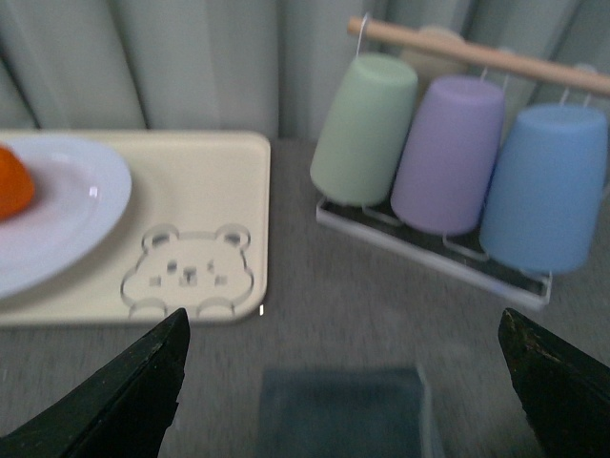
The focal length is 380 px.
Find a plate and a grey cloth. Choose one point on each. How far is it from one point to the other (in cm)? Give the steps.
Plate: at (67, 211), depth: about 39.6 cm
Grey cloth: at (343, 415), depth: about 25.5 cm
Gap in the image plane: about 31.2 cm
Depth gap = 39.6 - 25.5 = 14.1 cm
Distance = sqrt(gap in the image plane^2 + depth gap^2) = sqrt(31.2^2 + 14.1^2) = 34.2 cm
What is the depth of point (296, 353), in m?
0.298
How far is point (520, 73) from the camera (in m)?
0.295
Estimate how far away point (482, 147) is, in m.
0.275
